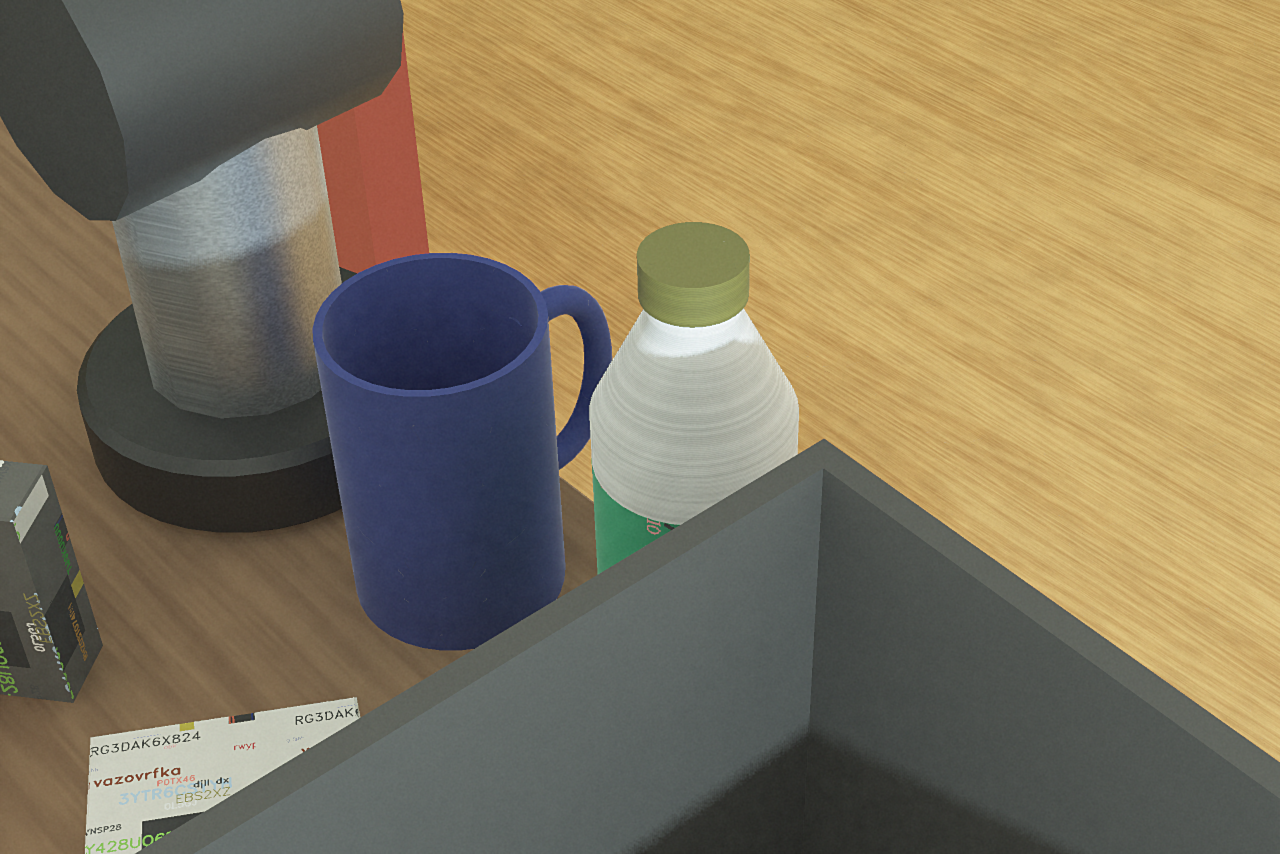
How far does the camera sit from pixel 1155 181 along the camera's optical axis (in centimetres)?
211.9

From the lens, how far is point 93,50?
1.779 feet

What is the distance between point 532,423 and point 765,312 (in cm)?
138.0

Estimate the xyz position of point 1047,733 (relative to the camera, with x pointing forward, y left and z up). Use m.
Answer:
(0.418, -0.091, -0.068)

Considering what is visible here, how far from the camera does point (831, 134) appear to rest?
7.247 feet

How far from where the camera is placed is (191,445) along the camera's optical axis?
0.659 metres

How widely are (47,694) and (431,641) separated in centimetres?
12.6

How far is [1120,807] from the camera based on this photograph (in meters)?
0.409

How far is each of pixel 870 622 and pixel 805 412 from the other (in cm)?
138.0

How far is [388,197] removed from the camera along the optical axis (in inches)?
61.95

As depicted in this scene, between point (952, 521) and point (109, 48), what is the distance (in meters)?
1.261

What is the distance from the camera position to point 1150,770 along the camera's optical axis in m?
0.395

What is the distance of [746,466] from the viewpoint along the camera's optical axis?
513 millimetres

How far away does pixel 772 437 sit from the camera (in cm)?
51.7

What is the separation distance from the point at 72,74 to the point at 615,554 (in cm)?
21.5

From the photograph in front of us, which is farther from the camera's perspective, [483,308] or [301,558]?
[301,558]

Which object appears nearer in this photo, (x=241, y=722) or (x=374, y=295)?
(x=241, y=722)

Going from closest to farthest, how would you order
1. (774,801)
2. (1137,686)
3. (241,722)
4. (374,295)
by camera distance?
(1137,686), (774,801), (241,722), (374,295)

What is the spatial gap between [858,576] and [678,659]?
0.048m

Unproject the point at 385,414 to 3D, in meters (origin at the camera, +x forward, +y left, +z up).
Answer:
(0.565, 0.076, 0.004)

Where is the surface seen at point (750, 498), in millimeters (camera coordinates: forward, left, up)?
(435, -26, -17)

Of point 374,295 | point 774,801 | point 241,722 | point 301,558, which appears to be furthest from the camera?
point 301,558

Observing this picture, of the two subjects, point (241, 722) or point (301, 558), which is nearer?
point (241, 722)
